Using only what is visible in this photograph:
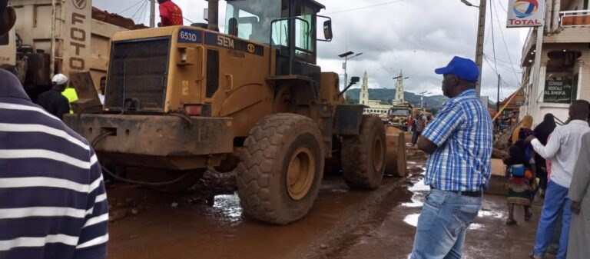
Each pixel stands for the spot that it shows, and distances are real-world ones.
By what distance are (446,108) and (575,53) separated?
17833 millimetres

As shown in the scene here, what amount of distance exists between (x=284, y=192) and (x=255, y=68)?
5.72 ft

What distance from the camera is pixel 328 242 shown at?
487 cm

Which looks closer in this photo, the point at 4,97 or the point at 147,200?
the point at 4,97

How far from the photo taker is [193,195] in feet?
23.0

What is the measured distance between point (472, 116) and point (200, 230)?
135 inches

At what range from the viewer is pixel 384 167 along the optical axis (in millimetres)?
8367

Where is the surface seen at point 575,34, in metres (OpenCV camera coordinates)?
(9.76, -3.31, 15.57)

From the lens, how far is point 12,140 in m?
0.94

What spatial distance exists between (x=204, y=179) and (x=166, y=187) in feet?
6.25

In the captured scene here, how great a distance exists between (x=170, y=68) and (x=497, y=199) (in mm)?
5956

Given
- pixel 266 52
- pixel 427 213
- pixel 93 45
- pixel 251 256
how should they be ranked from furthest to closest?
pixel 93 45, pixel 266 52, pixel 251 256, pixel 427 213

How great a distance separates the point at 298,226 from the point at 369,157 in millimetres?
2534

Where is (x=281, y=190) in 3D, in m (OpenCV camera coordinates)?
(-0.15, 0.69, 5.06)

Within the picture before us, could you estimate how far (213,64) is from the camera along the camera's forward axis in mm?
5211

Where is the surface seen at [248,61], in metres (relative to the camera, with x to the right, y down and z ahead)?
(-0.60, -0.87, 5.77)

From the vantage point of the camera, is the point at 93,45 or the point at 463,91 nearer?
the point at 463,91

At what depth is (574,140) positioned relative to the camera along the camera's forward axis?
14.0ft

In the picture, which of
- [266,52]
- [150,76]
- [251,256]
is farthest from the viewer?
[266,52]

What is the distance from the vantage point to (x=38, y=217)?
958 mm

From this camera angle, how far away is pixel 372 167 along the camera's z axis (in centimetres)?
767

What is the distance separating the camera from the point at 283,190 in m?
5.10

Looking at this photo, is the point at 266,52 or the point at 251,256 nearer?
the point at 251,256
